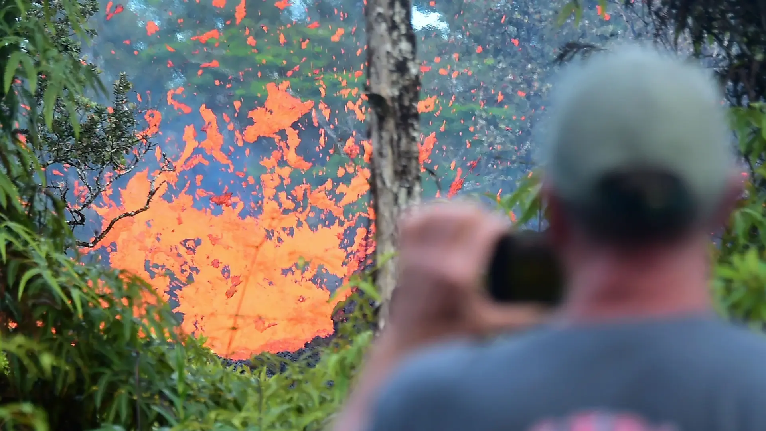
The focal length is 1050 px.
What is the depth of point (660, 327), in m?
0.998
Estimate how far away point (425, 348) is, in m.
1.074
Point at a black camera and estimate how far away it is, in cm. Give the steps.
Location: (526, 270)
Edge pixels: (497, 242), (558, 303)
Size in pixels = sqrt((558 - 497)^2 + (303 - 242)^2) = 86 px
True size: about 8.9 cm
Depth = focal length * true size / size in pixels = 1050 * 8.9 / 86 = 108.7 cm
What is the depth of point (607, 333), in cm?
100.8
